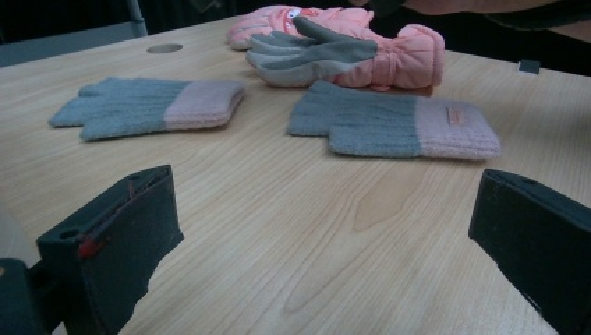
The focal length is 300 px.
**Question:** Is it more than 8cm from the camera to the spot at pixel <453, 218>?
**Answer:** yes

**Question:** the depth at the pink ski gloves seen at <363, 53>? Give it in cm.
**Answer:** The camera is 30.3cm from the pink ski gloves seen at <363, 53>.

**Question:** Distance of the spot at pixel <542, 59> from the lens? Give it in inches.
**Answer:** Roughly 15.4in from the viewpoint.

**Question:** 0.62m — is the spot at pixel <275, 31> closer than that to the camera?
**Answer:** yes

